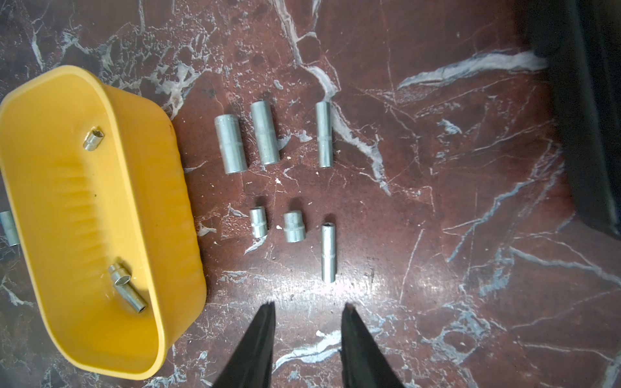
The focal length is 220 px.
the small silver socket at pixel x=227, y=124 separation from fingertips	15.3 centimetres
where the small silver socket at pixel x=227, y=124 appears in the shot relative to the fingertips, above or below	above
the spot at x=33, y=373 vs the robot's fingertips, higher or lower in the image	lower
